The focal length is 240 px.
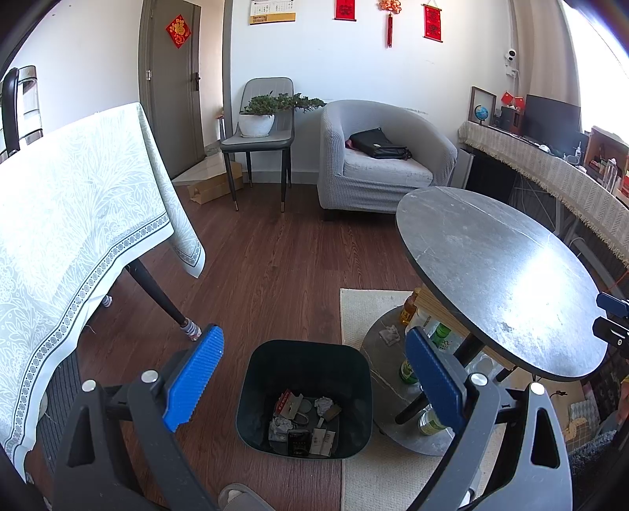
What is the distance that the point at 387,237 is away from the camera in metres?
1.246

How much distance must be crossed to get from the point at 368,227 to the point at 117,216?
1.206 m

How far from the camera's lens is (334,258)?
1095 mm

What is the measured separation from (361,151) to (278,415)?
1.346m

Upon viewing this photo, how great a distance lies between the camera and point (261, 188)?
171.5 centimetres

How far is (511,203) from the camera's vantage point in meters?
1.359

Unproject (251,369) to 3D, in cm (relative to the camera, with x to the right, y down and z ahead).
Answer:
(-11.1, 20.0, 40.3)

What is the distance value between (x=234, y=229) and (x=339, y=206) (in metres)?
0.582

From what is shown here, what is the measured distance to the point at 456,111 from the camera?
4.283 ft

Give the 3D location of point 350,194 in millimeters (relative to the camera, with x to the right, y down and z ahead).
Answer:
(193, -328, 1166)

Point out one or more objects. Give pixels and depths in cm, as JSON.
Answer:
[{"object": "dark bin", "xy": [305, 397], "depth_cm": 58.7}, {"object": "round grey table", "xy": [499, 271], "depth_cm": 25.1}, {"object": "crumpled scrap", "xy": [390, 334], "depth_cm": 62.1}, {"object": "plant", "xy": [260, 110], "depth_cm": 109.2}, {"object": "grey armchair", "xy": [387, 171], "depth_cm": 107.9}, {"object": "cream rug", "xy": [366, 311], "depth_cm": 85.9}]

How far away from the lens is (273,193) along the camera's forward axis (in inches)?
64.54

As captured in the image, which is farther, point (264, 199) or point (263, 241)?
point (264, 199)

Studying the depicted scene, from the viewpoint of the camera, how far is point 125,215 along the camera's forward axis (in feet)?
1.079

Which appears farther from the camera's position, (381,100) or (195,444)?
(381,100)

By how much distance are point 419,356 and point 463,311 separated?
5.86 inches

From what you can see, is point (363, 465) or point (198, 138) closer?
point (363, 465)

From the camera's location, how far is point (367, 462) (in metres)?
0.446
